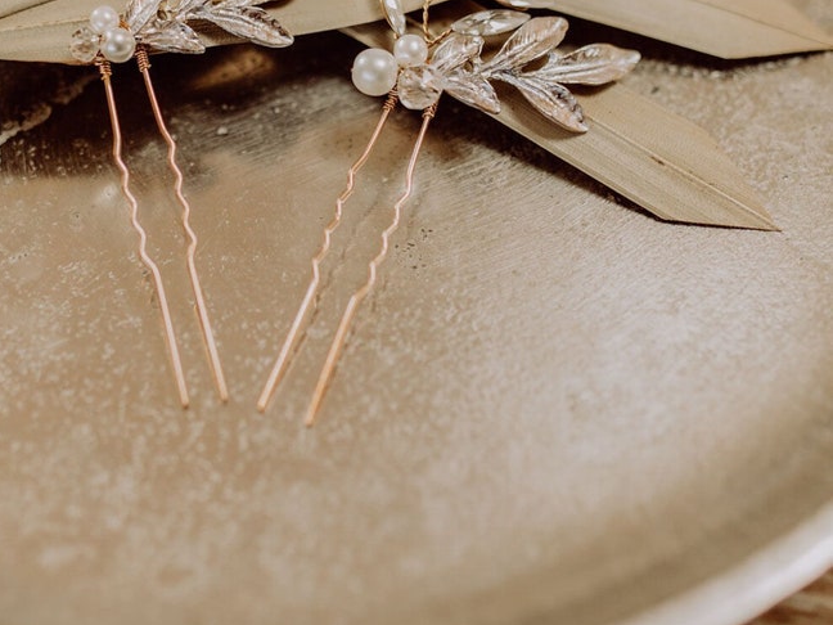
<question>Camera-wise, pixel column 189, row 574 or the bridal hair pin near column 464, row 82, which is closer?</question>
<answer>pixel column 189, row 574</answer>
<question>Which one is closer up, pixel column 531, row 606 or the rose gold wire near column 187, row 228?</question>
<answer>pixel column 531, row 606</answer>
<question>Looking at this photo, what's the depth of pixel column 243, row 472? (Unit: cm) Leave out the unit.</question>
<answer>22.3</answer>
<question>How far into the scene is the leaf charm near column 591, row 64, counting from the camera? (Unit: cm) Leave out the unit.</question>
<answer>25.1</answer>
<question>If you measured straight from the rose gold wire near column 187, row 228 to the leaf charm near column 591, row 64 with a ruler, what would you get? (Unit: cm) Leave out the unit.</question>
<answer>6.9</answer>
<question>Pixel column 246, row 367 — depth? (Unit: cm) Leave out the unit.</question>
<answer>23.3</answer>
